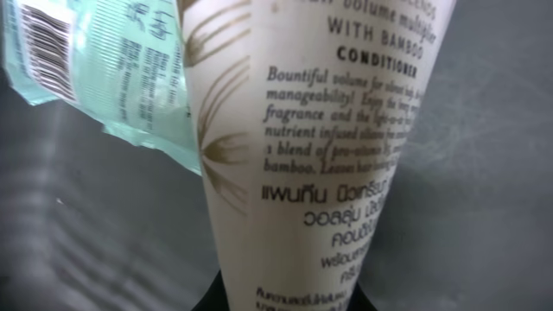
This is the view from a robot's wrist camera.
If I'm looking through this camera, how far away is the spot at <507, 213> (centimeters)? 8.6
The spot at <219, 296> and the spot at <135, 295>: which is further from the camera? spot at <135, 295>
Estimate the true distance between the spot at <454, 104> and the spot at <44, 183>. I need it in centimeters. 16.3
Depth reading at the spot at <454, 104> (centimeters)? 8.5
